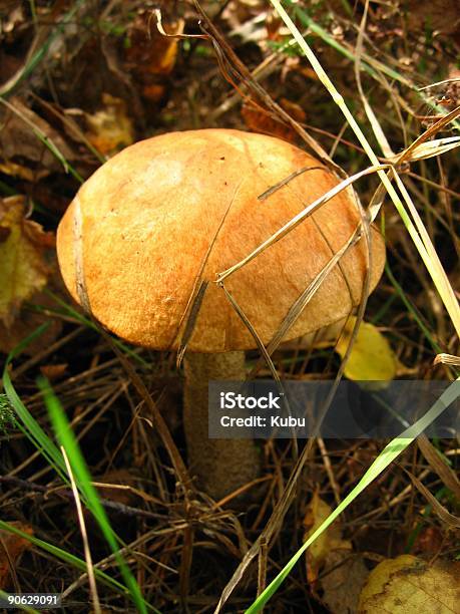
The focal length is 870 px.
the mushroom z distance from camera - 236 mm
shallower of the mushroom stem and the surface at <132, 50> - The mushroom stem
line length the yellow leaf @ <324, 538> to the mushroom stem @ <203, 449> - 51 mm
Euclidean the surface at <235, 308>–the mushroom @ <201, 238> - 22 mm
the yellow leaf @ <324, 538> depth - 274 mm
camera depth of the surface at <150, 290> - 236 mm
